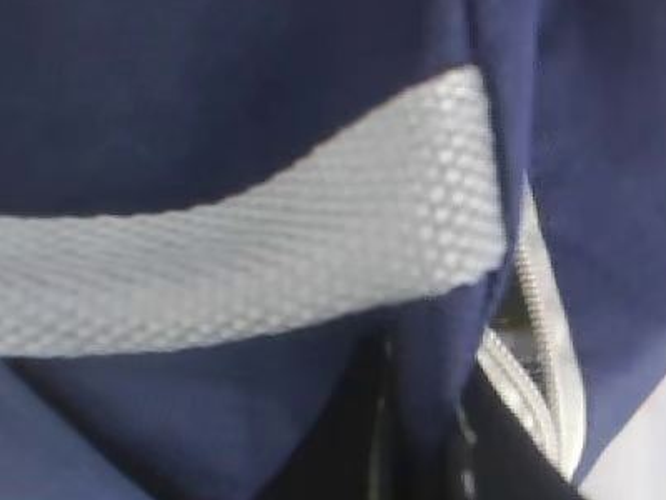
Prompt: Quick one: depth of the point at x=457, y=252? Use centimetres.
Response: 9.8 centimetres

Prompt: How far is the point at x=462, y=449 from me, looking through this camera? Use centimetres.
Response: 8.7 centimetres

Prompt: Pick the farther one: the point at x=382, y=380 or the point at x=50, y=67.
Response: the point at x=50, y=67

